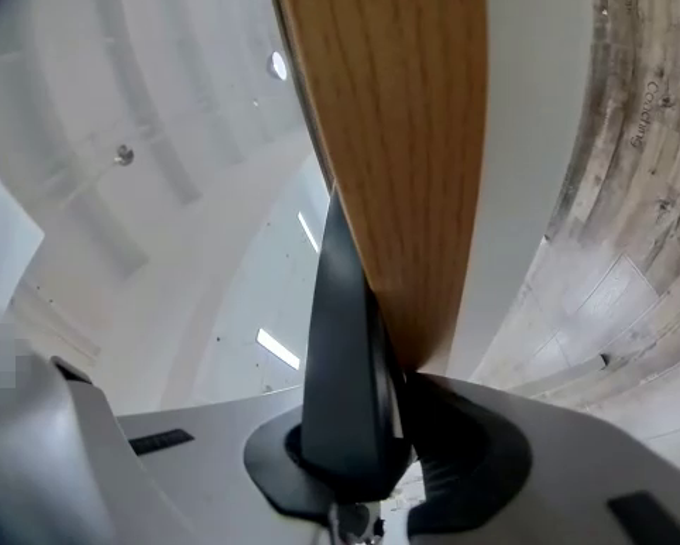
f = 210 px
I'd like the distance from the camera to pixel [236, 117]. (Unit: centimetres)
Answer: 341cm
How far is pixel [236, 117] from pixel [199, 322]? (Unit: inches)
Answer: 151in
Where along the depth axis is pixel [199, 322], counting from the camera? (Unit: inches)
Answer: 59in
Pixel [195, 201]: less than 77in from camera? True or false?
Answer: False
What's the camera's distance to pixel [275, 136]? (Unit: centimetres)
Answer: 438cm
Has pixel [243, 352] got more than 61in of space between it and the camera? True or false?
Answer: True
